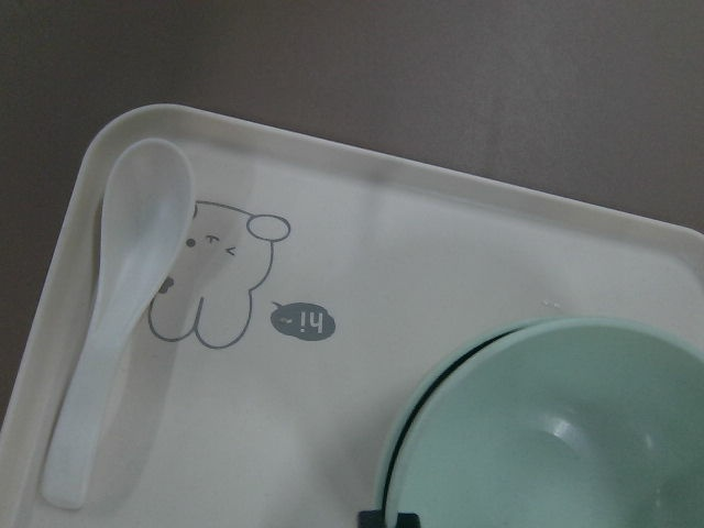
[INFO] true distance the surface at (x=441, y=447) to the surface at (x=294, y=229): 4.4 inches
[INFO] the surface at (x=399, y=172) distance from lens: 9.5 inches
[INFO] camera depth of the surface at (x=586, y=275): 9.8 inches
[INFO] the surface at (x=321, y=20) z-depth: 9.9 inches
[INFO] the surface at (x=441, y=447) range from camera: 7.5 inches
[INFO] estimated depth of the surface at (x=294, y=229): 9.2 inches
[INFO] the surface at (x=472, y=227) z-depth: 9.6 inches
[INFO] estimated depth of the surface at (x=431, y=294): 9.3 inches
